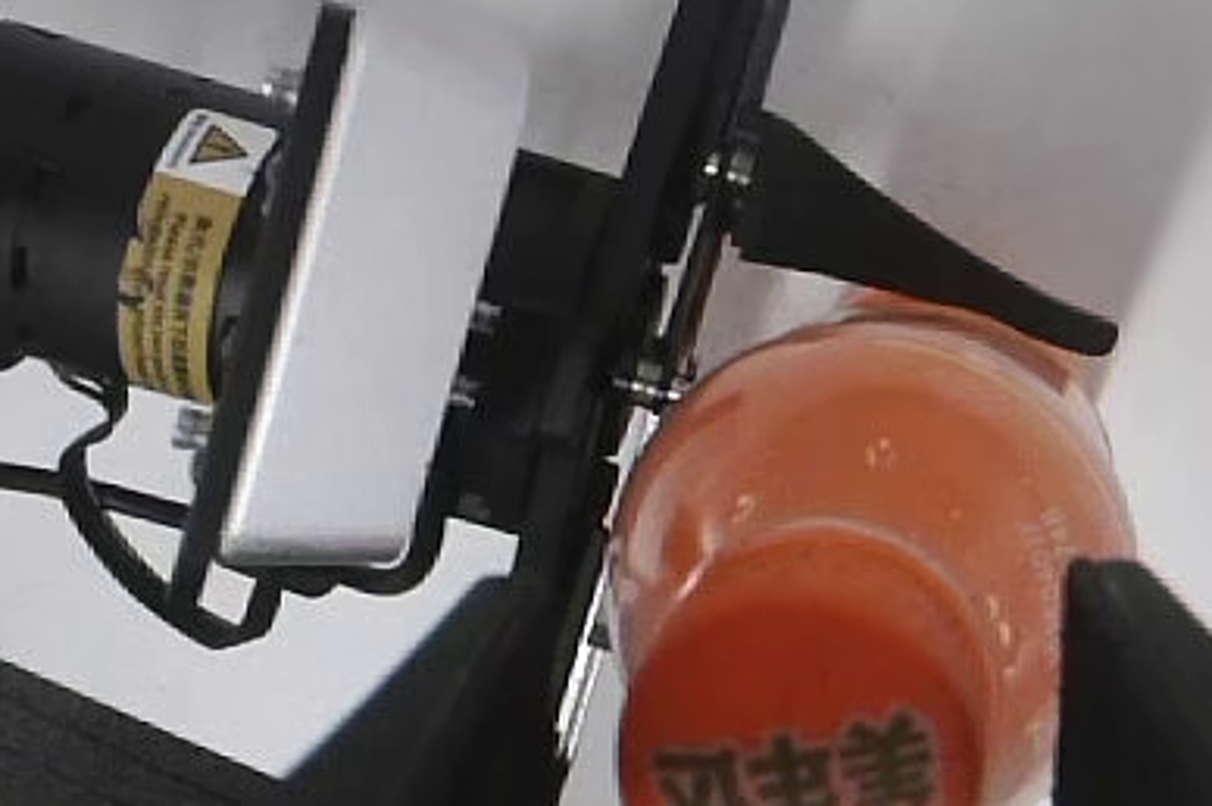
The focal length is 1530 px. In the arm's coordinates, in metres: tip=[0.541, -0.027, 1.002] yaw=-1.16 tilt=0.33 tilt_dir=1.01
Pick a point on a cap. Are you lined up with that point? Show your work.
Cap: pixel (801, 773)
Going straight down, the gripper lands at: (807, 685)
Offset right in the image ≈ 0.000 m
Offset up in the image ≈ -0.005 m
Image right, in the arm's axes = (cos(yaw), sin(yaw)) = (cos(-1.16), sin(-1.16)) = (0.399, -0.917)
Image up, in the arm's axes = (-sin(yaw), cos(yaw)) = (0.917, 0.399)
Move = offset right × image right + offset up × image up = 0.000 × (0.399, -0.917) + (-0.005) × (0.917, 0.399) = (-0.005, -0.002) m
New position = tip + move = (0.541, -0.027) + (-0.005, -0.002) = (0.536, -0.029) m
Length of the move = √((-0.005)² + (-0.002)²) = 0.005 m
Lined up (within 0.02 m)? 0.005 < 0.02, so yes
